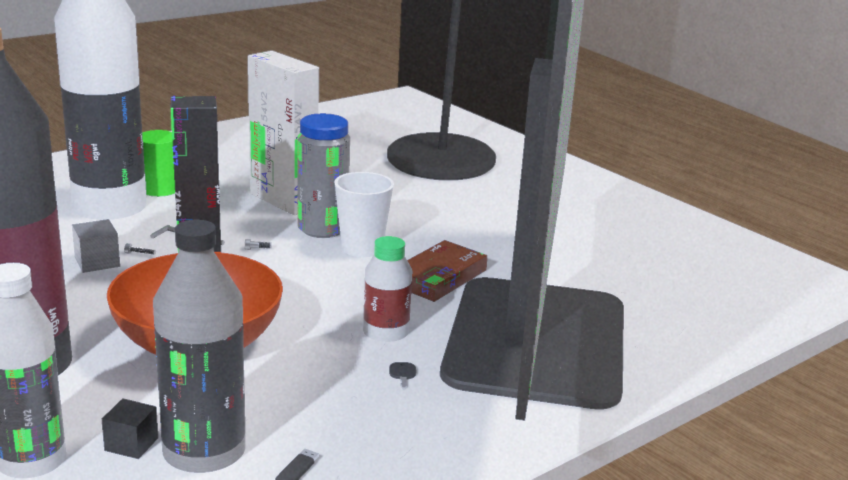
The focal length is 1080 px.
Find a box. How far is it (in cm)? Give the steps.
Pixel: (278, 124)
Edge pixels: (283, 55), (283, 209)
Size in pixels = 209 - 55 = 154 px
Physical size ≈ 18.8 cm
Depth = focal length × physical size / size in pixels = 1080 × 18.8 / 154 = 131.8 cm
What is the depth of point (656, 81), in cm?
520.5
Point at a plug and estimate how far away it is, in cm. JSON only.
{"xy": [298, 465], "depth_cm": 86.5}
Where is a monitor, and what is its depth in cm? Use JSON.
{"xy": [569, 313], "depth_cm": 111.4}
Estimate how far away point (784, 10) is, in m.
4.56
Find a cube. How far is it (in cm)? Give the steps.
Pixel: (130, 428)
Edge pixels: (101, 421), (158, 435)
Size in pixels = √((158 - 101)² + (435 - 421)²) = 59 px
Physical size ≈ 4.8 cm
Depth = focal length × physical size / size in pixels = 1080 × 4.8 / 59 = 87.9 cm
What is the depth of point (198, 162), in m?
1.10
